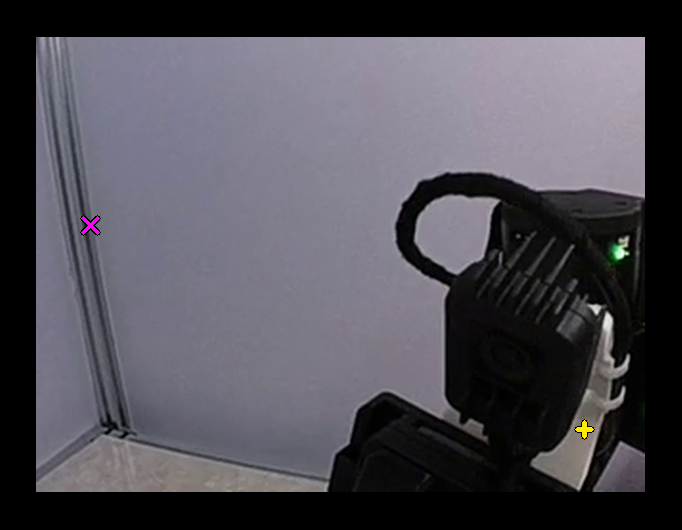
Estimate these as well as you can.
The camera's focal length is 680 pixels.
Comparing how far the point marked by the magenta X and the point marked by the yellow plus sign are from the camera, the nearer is the point marked by the yellow plus sign.
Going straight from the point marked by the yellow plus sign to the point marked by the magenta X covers 0.786 m.
